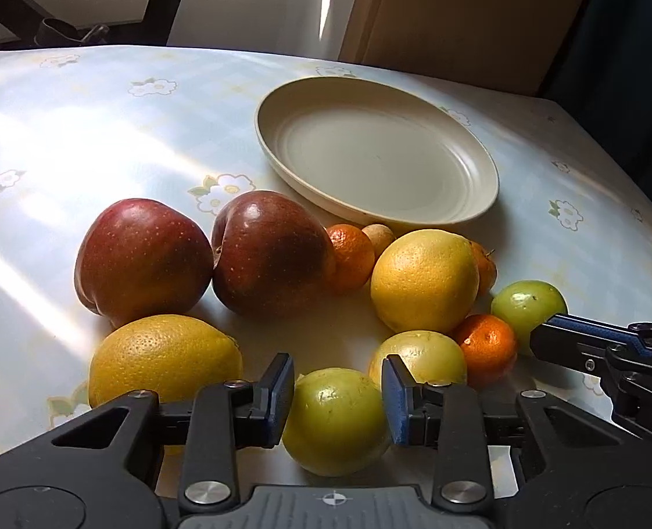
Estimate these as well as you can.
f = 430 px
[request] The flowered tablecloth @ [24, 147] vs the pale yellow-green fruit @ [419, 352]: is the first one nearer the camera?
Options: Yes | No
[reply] No
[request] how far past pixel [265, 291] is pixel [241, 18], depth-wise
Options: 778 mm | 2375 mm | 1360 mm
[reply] 778 mm
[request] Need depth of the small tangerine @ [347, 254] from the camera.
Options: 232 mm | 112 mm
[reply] 232 mm
